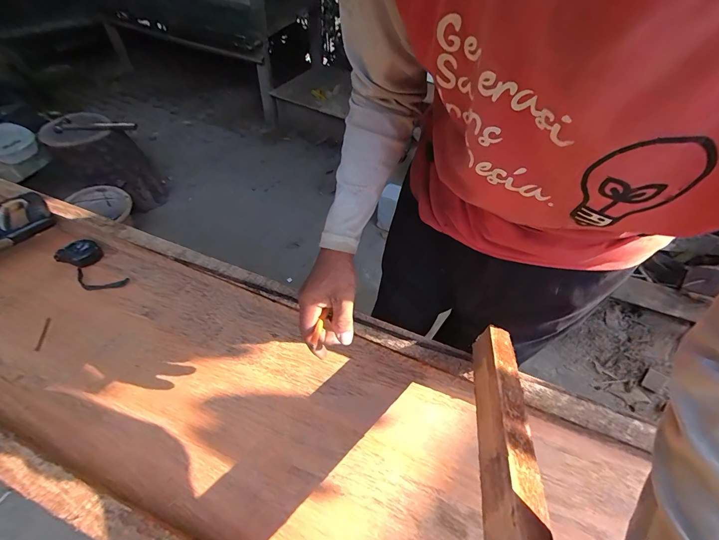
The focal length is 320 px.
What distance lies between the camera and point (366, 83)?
0.40 meters

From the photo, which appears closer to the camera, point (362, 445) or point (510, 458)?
point (510, 458)

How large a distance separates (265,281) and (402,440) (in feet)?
1.21

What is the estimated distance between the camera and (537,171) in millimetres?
263

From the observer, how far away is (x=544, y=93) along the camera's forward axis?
0.21 m

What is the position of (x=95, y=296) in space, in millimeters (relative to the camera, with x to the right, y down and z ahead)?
(-519, 53, 632)

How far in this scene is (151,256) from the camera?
66.6 centimetres

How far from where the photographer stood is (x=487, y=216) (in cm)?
40.0

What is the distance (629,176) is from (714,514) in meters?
0.22

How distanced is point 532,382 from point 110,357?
727 millimetres

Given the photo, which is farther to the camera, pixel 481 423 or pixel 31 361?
pixel 31 361

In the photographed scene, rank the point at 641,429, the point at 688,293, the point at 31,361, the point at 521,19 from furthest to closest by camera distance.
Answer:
the point at 688,293, the point at 31,361, the point at 641,429, the point at 521,19

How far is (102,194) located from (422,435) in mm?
1521

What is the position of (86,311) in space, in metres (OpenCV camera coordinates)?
(-0.519, 0.079, 0.608)

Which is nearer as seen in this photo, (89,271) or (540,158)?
(540,158)

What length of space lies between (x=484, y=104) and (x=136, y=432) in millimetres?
656

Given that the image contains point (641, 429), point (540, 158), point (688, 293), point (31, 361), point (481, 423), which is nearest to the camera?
point (540, 158)

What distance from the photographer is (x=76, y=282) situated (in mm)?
658

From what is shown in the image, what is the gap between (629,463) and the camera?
507 mm

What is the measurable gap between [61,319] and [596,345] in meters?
1.46

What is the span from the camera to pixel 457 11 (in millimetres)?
229

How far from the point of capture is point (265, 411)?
1.732ft

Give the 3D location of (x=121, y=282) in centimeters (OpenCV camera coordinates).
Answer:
(-48.9, 2.6, 65.9)
